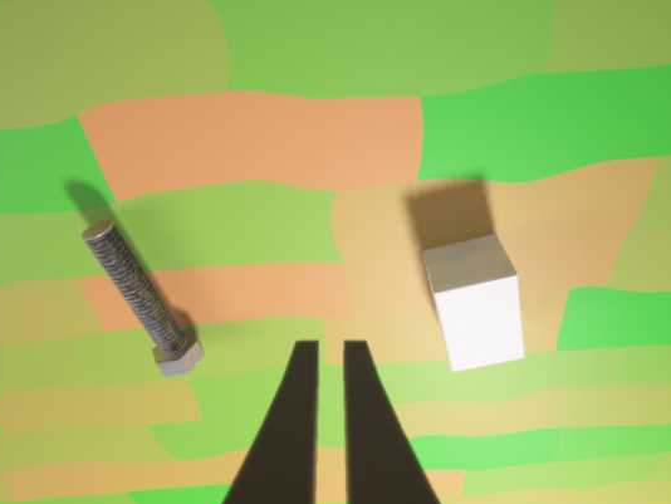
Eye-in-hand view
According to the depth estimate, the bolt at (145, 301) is 30 cm from the camera.
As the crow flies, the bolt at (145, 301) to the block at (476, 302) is 21 cm.
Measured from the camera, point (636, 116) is 25 cm away.
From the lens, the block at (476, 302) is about 28 cm away.
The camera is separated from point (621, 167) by 27 cm.
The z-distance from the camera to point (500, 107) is 25 cm.
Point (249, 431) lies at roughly 43 cm from the camera.
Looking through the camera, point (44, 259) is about 31 cm away.
